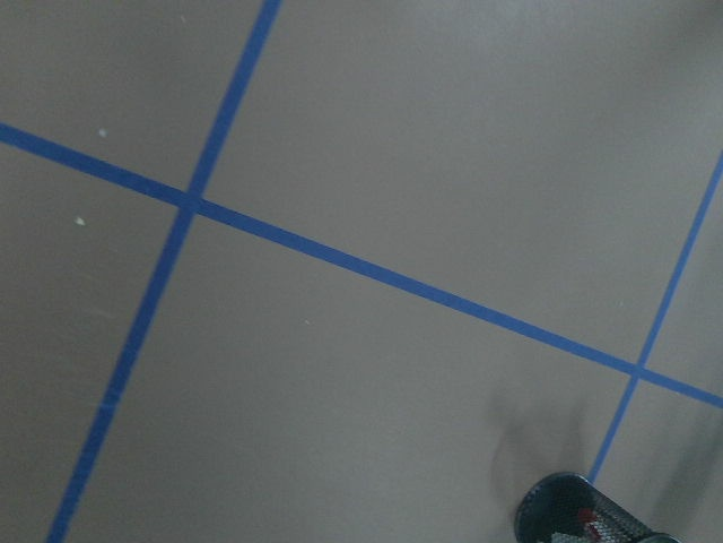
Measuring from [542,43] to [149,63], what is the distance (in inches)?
10.52

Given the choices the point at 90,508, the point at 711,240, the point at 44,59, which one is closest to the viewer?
the point at 44,59

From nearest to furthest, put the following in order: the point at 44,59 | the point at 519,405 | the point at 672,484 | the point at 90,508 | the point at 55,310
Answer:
the point at 44,59 → the point at 55,310 → the point at 90,508 → the point at 519,405 → the point at 672,484

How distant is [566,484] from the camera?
0.444m

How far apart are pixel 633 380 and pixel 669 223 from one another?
0.139 m

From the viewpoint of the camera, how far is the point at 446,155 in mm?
367

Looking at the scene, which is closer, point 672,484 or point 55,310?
point 55,310

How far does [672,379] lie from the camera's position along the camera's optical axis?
0.477 m

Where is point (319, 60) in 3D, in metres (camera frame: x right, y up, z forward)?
(-0.026, 0.134, 0.329)

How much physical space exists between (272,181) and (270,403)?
149 mm

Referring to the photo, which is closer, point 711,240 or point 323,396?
point 323,396

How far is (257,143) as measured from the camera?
325mm

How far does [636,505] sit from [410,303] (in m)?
0.317

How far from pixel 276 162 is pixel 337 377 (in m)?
0.153

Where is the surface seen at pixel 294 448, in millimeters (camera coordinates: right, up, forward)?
(-47, -123, 369)

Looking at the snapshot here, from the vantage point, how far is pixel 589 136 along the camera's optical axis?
0.403 metres

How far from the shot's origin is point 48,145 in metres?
0.290

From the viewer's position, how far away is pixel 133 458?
1.097ft

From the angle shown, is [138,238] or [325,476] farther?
[325,476]

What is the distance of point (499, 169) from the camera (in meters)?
0.382

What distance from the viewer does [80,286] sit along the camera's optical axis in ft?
1.007

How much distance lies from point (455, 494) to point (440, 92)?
0.308m

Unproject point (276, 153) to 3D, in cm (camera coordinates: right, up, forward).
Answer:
(-5.4, 7.6, 33.0)
